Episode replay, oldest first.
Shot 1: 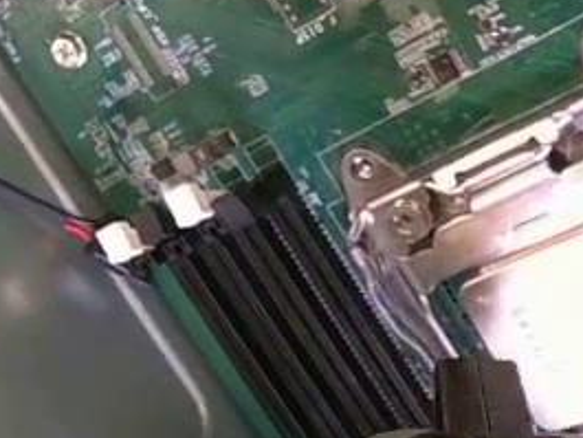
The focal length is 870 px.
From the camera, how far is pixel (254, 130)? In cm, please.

18.7 centimeters

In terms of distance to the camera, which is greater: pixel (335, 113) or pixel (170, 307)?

pixel (170, 307)

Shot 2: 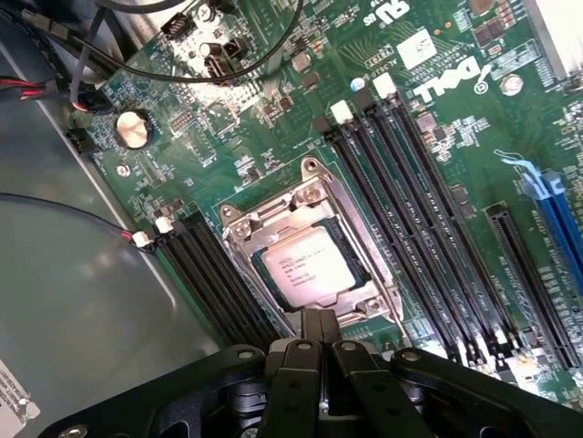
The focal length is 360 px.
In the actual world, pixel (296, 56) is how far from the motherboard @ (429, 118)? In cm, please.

6.7 centimeters

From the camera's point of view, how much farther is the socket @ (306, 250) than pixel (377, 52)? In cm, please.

3.4 centimeters

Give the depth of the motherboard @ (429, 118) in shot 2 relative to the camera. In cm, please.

16.0 centimeters

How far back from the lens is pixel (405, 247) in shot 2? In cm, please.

18.4 centimeters

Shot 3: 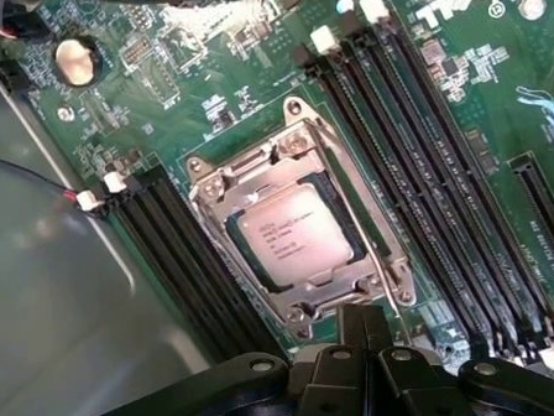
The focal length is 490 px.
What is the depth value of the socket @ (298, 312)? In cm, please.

23.0 centimeters

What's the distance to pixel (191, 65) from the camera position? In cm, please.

20.8 centimeters

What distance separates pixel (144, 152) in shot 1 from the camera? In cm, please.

20.1 centimeters

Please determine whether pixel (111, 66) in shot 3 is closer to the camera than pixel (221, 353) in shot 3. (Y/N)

Y

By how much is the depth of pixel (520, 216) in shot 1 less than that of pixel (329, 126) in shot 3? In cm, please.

3.3 centimeters

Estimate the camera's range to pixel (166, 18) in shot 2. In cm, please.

19.1 centimeters

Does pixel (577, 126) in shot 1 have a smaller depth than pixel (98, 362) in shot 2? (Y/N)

Y

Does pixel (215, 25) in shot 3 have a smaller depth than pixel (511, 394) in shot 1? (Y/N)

N

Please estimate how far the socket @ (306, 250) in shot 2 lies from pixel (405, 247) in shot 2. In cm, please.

5.1 centimeters

